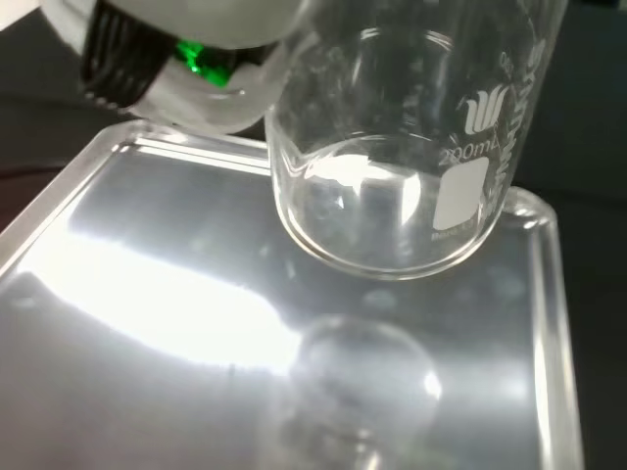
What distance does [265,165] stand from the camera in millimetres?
368

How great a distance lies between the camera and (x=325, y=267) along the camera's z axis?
0.308 metres

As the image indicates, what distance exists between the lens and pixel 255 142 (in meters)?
0.388

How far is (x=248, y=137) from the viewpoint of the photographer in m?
0.392

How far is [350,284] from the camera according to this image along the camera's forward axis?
30.1 centimetres

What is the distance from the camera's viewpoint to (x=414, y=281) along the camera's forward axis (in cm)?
30.6

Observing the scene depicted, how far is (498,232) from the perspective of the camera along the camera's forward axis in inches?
13.31

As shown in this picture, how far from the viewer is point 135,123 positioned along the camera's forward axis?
393 millimetres
